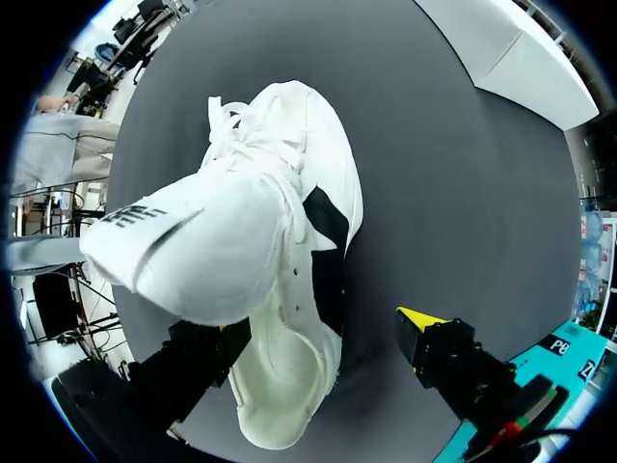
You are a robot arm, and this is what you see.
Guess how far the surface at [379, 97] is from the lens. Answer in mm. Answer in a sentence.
The camera is separated from the surface at [379, 97] by 176 mm.
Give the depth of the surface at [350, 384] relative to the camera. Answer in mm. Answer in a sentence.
The range from the camera to the surface at [350, 384] is 188 mm.
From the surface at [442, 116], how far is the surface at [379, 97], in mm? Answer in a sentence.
A straight line from the surface at [442, 116] to the surface at [379, 97] would be 76 mm long.
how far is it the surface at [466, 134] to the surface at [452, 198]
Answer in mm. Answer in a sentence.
Going straight from the surface at [466, 134] to the surface at [452, 198] covers 85 mm.
